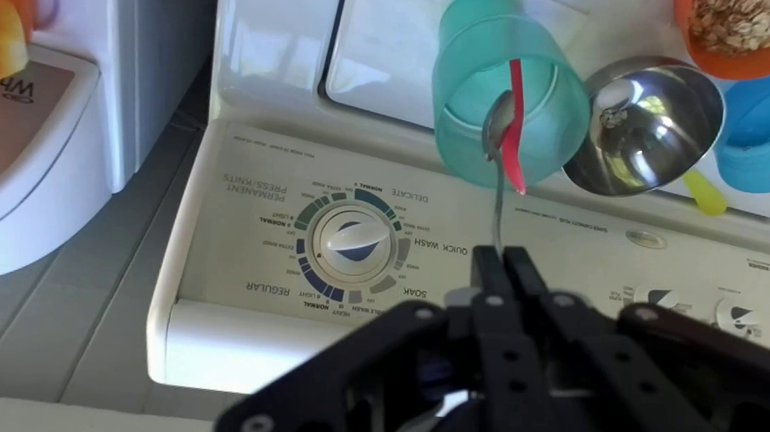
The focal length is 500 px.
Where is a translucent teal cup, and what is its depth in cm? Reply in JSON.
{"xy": [492, 36], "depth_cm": 28.1}
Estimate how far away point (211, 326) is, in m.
0.348
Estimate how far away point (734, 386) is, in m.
0.102
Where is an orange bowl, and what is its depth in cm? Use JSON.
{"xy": [755, 65], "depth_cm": 36.5}
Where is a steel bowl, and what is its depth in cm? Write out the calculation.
Position in the image: (655, 97)
Edge pixels: (631, 194), (665, 57)
Size in the image = √((665 − 631)² + (194 − 57)²) = 141 px
Physical size ≈ 11.2 cm
Depth = focal length × physical size / size in the image = 500 × 11.2 / 141 = 39.7 cm
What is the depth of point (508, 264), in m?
0.154
